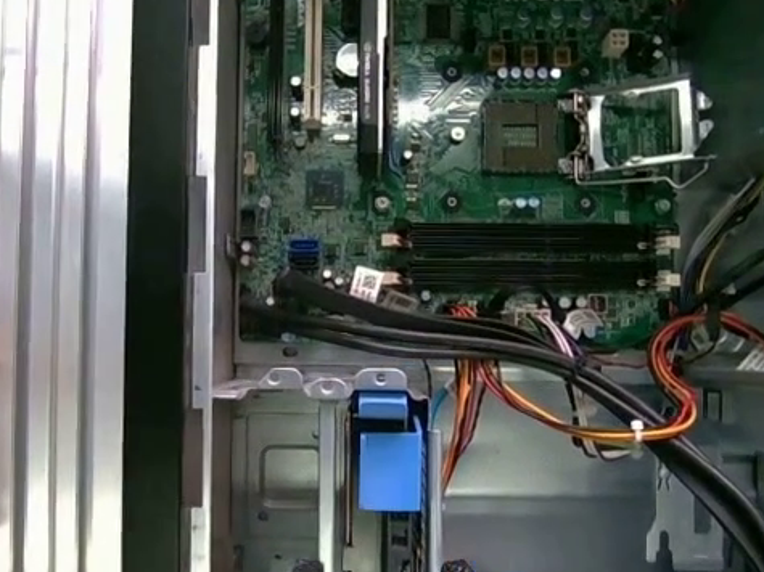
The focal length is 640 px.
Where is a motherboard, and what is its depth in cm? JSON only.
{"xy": [420, 73], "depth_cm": 36.3}
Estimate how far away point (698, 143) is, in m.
0.33
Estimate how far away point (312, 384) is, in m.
0.22
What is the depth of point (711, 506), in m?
0.26
